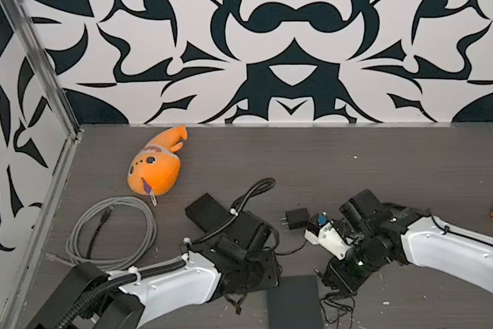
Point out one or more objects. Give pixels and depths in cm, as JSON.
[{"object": "grey ethernet cable", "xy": [114, 233], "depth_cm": 102.7}, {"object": "loose black cable", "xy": [108, 210], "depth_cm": 105.2}, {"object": "orange plush toy", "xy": [154, 173], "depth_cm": 103.5}]
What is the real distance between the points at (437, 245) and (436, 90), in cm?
71.5
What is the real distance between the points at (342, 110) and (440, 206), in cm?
37.0
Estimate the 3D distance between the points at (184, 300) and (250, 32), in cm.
68.7
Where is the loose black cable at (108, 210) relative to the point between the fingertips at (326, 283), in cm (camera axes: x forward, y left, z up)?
14.0, 48.1, 13.3
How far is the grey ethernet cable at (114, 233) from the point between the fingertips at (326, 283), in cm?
48.0
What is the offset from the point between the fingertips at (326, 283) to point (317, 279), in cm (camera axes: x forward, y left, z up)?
0.9, 1.7, 0.6
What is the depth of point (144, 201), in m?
1.05
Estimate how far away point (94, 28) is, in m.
1.06
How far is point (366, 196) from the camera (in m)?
0.77
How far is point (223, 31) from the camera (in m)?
1.08
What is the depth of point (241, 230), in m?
0.74
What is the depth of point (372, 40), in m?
1.10
